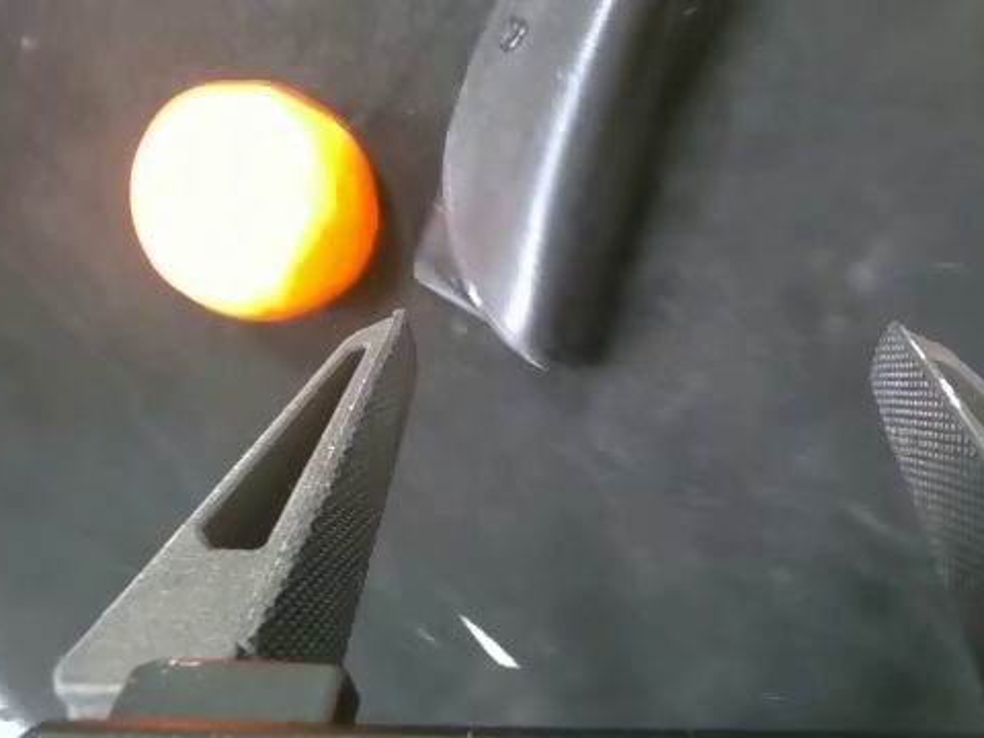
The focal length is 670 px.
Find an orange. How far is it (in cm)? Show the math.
Position in the image: (255, 206)
Edges: (255, 83), (255, 318)
Size in pixels = 318 − 83 = 235 px
Real size ≈ 7.4 cm
Distance from the camera = focal length × real size / size in pixels = 670 × 7.4 / 235 = 21.1 cm
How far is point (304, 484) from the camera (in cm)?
9.0
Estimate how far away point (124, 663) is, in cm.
6.7
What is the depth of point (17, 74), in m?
0.278
